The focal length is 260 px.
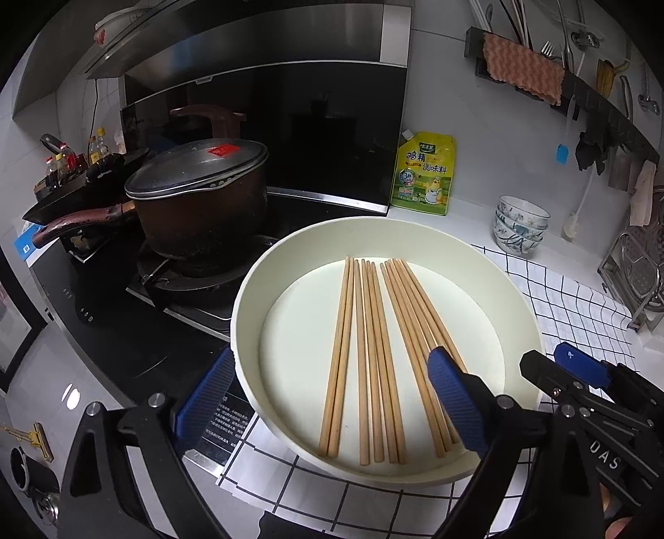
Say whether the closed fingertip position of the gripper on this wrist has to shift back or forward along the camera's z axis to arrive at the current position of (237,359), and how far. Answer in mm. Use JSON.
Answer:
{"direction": "forward", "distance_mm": 27}

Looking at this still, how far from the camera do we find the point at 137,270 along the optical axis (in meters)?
0.342

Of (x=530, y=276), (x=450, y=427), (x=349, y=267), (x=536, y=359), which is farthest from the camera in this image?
(x=530, y=276)

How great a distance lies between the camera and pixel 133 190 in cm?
20.4

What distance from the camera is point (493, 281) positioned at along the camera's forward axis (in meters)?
0.261

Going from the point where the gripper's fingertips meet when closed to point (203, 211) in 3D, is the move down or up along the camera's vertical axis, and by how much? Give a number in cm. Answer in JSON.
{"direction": "up", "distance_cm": 10.4}

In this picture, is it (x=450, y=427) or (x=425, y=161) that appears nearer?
(x=450, y=427)

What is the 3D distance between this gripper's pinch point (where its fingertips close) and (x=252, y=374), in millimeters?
90

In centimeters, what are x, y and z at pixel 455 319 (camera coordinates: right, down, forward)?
(14.5, 4.8, 27.1)

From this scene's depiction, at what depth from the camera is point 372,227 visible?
1.039ft

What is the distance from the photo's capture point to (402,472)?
149 mm

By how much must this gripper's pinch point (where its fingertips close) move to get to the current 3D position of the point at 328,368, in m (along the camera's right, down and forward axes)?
(-0.003, 0.048, 0.091)

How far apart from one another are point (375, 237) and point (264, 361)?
205mm

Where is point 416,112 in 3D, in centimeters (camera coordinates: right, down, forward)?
(17.6, -34.8, 42.9)

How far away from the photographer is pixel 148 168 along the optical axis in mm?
224

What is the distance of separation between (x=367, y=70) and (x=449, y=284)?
38.8 centimetres

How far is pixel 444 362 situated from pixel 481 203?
54.1cm

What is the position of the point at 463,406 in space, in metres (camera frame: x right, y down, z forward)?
(0.048, 0.047, 0.074)

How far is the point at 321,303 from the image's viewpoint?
27.9 cm

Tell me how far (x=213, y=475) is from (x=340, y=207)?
498 millimetres

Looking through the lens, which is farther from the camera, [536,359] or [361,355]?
[361,355]

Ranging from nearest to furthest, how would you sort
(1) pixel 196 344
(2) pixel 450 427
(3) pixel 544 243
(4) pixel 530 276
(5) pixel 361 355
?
(2) pixel 450 427, (5) pixel 361 355, (1) pixel 196 344, (4) pixel 530 276, (3) pixel 544 243

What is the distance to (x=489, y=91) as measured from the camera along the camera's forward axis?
33.6 centimetres

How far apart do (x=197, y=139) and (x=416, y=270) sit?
1.995ft

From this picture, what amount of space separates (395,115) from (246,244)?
344 millimetres

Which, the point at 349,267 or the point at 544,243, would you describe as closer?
the point at 349,267

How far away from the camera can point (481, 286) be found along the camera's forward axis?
279mm
